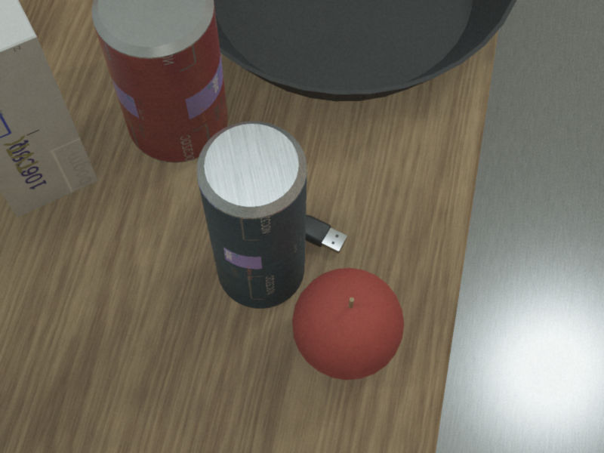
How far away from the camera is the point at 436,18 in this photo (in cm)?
62.7

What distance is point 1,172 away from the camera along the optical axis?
517mm

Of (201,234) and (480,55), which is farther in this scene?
(480,55)

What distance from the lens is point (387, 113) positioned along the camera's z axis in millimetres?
599

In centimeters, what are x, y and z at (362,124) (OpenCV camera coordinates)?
(4.0, -6.7, 59.5)

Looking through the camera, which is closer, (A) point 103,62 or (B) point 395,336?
(B) point 395,336

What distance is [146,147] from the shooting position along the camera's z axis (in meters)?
0.570

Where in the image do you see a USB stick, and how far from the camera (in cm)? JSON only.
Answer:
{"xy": [324, 235], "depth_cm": 55.2}

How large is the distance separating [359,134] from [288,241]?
153 mm

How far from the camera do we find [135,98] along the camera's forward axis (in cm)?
51.6

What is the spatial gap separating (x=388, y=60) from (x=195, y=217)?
0.171 metres

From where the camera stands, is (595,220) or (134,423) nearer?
(134,423)

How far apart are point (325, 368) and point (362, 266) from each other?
0.086 meters

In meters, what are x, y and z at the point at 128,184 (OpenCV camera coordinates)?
(-0.111, -0.027, 0.576)

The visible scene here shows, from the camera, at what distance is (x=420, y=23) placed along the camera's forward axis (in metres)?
0.626

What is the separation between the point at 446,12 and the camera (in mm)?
630

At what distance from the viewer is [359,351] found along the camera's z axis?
47.9 cm

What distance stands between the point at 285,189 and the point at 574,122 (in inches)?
54.04
